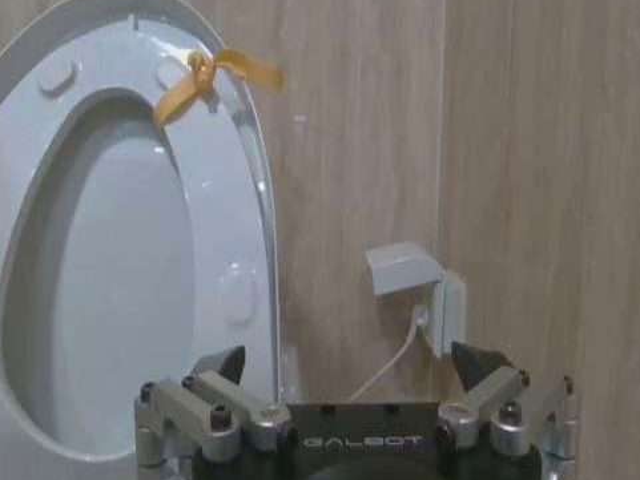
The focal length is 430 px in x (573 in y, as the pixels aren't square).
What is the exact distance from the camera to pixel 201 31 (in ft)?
1.686

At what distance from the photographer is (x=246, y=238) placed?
0.463 m

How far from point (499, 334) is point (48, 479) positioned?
549mm

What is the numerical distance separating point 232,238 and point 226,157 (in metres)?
0.070

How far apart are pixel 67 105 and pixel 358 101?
455mm

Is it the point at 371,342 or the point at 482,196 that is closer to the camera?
the point at 482,196

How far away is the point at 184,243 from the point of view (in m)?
0.519

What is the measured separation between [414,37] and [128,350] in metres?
0.596

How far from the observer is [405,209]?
0.764 metres

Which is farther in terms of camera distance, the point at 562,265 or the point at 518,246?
the point at 518,246

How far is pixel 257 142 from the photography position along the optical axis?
1.581 feet

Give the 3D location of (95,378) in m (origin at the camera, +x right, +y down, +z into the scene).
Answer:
(-0.258, 0.119, 0.502)

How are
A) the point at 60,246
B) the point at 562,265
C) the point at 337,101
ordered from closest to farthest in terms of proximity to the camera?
the point at 562,265, the point at 60,246, the point at 337,101

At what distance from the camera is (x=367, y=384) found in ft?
2.497

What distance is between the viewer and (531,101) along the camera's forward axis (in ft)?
1.649

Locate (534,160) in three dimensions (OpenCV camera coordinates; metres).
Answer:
(0.256, -0.072, 0.498)

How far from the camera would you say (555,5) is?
0.455 m

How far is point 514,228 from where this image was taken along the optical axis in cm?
54.4

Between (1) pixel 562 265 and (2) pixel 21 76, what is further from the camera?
(2) pixel 21 76

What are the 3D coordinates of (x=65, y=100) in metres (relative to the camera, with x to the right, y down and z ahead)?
(-0.285, -0.118, 0.486)

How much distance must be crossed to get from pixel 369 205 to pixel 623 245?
0.447 metres

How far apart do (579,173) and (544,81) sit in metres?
0.107

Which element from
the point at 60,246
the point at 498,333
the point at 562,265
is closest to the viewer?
the point at 562,265
